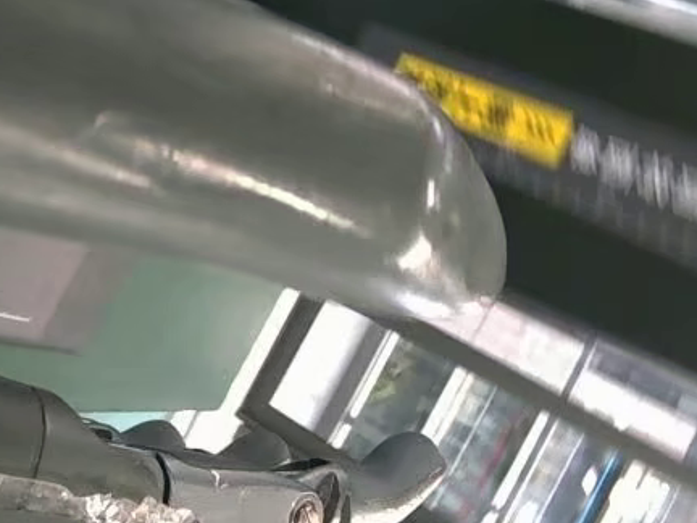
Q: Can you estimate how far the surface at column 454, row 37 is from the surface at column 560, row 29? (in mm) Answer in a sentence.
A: distance from the surface at column 560, row 29 to the surface at column 454, row 37 is roughly 51 millimeters
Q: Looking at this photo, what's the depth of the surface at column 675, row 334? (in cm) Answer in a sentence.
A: Seen from the camera, the surface at column 675, row 334 lies at a depth of 31.0 centimeters.
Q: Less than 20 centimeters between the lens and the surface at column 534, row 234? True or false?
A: False.
